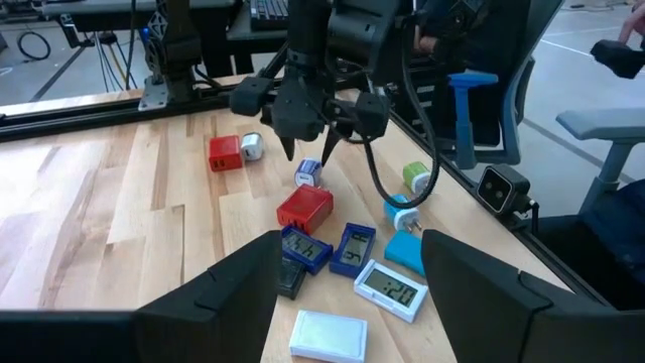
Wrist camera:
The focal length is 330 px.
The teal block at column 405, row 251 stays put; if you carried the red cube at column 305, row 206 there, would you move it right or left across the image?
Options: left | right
right
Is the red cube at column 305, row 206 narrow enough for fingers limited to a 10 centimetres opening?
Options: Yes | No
Yes
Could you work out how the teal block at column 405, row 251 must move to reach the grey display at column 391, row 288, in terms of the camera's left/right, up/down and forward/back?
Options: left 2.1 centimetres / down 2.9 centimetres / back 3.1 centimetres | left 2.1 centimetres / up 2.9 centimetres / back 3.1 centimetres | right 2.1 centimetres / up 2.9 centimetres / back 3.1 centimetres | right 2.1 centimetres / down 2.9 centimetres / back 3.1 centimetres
left 2.1 centimetres / down 2.9 centimetres / back 3.1 centimetres
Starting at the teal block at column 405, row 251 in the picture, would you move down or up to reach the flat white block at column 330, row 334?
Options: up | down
down
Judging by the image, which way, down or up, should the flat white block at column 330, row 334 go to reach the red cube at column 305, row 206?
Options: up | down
up
